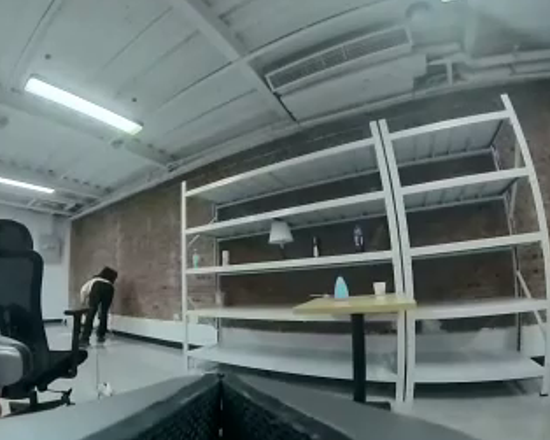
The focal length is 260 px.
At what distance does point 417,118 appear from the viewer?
2508 millimetres

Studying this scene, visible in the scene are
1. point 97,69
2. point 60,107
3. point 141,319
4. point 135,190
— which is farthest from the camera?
point 135,190

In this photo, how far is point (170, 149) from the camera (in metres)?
3.696

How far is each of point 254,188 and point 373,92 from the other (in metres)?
1.515

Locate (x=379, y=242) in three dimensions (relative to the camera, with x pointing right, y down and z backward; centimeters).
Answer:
(96.9, 20.0, -243.2)

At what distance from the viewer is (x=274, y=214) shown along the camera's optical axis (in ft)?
7.270

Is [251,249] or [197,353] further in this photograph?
[251,249]

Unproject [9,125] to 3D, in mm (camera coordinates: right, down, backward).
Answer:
(-3197, -1291, -2214)

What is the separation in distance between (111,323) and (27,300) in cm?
373.2

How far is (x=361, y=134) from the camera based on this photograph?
108.00 inches

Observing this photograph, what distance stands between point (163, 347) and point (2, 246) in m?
2.869

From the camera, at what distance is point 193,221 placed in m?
3.399

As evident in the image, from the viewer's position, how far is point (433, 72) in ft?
7.520

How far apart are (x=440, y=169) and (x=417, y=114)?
608 millimetres

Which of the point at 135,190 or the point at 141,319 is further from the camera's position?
the point at 135,190

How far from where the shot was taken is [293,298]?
2.673 metres

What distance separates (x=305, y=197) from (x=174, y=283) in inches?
82.80

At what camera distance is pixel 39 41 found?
145.2 cm

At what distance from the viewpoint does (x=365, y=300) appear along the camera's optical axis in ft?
4.796

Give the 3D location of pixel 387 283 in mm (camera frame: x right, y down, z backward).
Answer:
(1036, 553, -2332)

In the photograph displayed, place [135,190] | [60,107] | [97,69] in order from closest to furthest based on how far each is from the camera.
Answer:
[97,69] → [60,107] → [135,190]

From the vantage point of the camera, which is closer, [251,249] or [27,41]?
[27,41]

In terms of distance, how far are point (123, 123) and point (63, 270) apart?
466.7 cm
